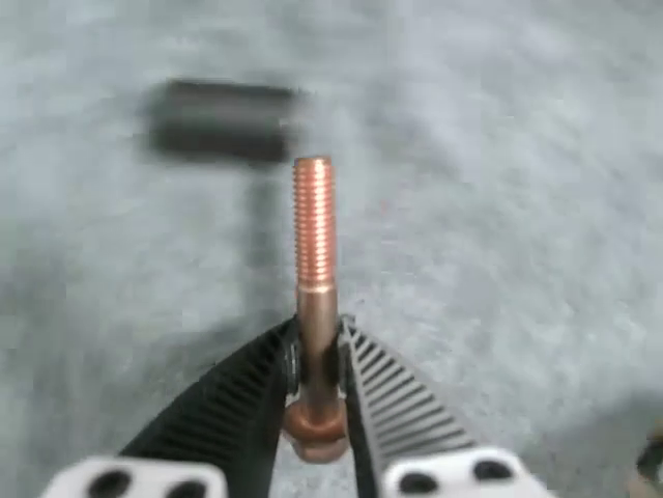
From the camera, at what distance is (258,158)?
0.381ft

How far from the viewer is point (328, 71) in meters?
0.12

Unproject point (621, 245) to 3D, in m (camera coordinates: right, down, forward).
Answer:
(0.085, -0.002, 0.138)

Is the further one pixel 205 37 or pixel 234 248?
pixel 234 248

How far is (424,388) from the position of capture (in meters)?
0.10

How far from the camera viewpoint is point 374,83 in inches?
4.73

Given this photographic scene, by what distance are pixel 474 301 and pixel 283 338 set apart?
0.07 m

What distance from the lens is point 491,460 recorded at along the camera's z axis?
0.239ft

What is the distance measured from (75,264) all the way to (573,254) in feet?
0.49

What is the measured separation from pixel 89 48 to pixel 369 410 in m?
0.11

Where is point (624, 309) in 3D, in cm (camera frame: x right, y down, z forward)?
(9.2, 1.8, 14.8)

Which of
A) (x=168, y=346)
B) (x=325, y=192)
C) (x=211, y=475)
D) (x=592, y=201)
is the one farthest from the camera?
(x=168, y=346)

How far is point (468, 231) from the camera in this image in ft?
0.45

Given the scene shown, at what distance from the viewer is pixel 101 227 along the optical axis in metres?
0.14

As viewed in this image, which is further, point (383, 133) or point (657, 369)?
point (657, 369)

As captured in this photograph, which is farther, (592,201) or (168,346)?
(168,346)

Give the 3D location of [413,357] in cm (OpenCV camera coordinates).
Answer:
(2.8, 3.5, 15.6)

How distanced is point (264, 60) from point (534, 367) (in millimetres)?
128

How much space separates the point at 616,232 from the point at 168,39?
0.439ft

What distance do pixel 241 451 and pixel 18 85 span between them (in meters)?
0.11

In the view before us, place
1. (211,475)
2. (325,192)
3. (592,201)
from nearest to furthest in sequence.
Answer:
1. (211,475)
2. (325,192)
3. (592,201)

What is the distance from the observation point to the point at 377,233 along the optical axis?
0.451ft

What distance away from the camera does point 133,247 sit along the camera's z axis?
0.461ft
